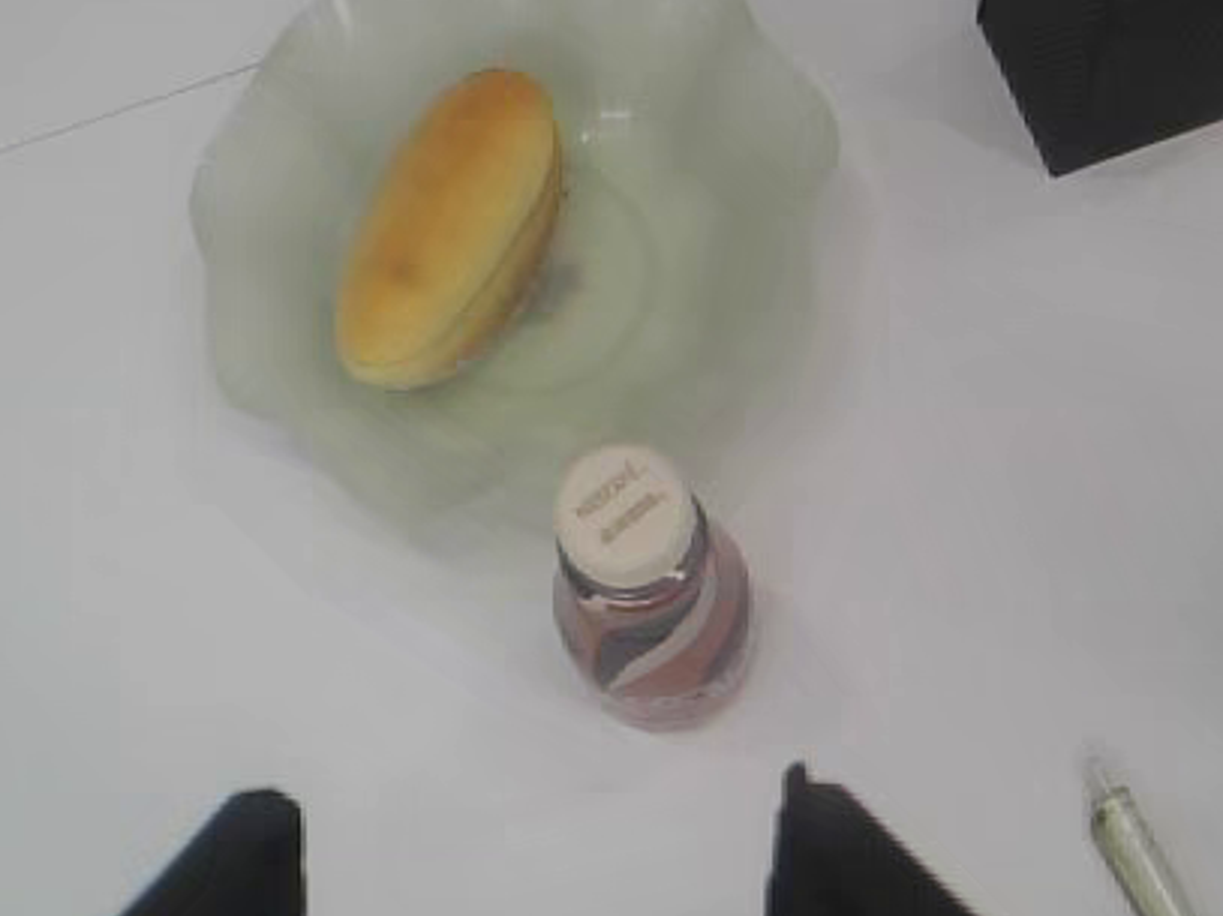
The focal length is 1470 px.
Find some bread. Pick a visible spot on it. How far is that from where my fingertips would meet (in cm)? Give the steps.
Where the fingertips would meet: at (534, 892), depth ≈ 12.0 cm
Bread: at (446, 226), depth ≈ 48.1 cm
Forward = object depth - fingertip depth = 48.1 - 12.0 = 36.1 cm
Right of the fingertips ≈ -2.2 cm
Down from the fingertips ≈ -12.2 cm
Distance = sqrt(forward^2 + right^2 + down^2) = sqrt(36.1^2 + (-2.2)^2 + (-12.2)^2) = 38.2 cm
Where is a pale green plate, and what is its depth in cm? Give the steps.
Location: (746, 136)
Edge pixels: (279, 37), (732, 385)
Apparent size = sqrt((732 - 279)^2 + (385 - 37)^2) = 571 px
Real size ≈ 20.2 cm
Depth = focal length * real size / apparent size = 1470 * 20.2 / 571 = 52.0 cm
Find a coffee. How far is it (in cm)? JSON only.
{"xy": [650, 611], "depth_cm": 36.5}
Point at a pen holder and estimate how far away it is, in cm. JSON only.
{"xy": [1152, 13], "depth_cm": 43.6}
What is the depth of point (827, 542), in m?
0.495
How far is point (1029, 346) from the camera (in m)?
0.503
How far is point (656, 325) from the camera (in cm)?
52.6
